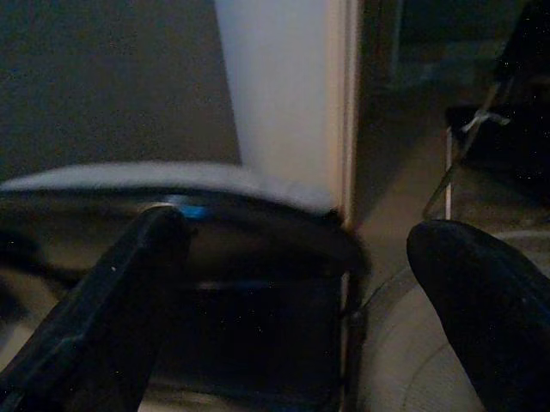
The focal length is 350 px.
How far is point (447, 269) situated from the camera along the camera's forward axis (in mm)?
84

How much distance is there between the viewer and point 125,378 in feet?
0.211

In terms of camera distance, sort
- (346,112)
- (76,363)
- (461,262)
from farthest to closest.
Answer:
1. (346,112)
2. (461,262)
3. (76,363)

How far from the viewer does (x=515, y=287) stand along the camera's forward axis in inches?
2.57

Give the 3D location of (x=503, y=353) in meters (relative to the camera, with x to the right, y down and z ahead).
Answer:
(0.044, 0.029, 0.066)

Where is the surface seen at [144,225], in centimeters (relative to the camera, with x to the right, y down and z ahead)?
(-3.1, 0.6, 8.4)

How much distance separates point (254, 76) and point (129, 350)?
2.882 ft

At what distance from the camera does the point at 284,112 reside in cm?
89.7

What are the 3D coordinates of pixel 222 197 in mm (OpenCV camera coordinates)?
(-36, -3, 243)

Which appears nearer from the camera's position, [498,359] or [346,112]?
[498,359]

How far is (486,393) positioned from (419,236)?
41mm

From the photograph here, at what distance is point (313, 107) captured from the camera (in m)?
0.869

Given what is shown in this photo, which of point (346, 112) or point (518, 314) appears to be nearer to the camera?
point (518, 314)

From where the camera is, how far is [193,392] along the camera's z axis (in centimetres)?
46.9

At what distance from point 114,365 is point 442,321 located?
7.7 centimetres

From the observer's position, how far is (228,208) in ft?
0.794

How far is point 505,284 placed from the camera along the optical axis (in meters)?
0.067

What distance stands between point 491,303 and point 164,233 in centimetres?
7.4

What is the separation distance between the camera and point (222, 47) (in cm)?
86.7

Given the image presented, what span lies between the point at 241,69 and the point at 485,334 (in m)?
0.891

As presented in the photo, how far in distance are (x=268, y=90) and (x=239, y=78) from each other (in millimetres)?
86

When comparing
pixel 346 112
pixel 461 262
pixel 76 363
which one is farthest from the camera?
pixel 346 112

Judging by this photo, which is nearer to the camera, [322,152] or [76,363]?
[76,363]
